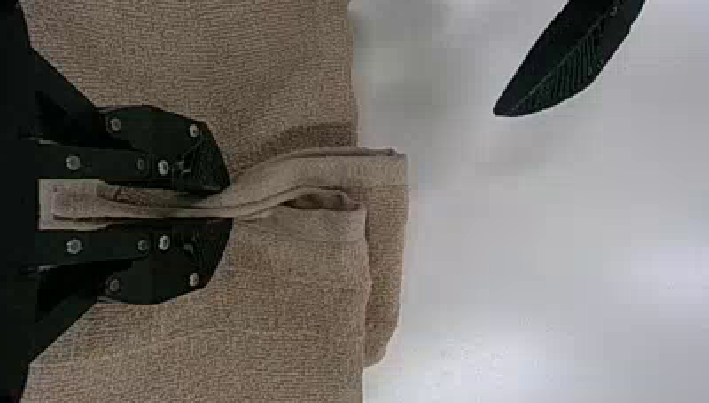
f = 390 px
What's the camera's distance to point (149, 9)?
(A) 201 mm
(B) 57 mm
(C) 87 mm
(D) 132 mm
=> (A)
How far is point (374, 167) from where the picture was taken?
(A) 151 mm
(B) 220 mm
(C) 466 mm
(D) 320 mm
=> (B)
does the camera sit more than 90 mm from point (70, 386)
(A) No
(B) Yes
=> (B)
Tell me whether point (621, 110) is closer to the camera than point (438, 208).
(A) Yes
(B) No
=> (B)
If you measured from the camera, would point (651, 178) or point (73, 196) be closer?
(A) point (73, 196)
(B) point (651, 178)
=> (A)
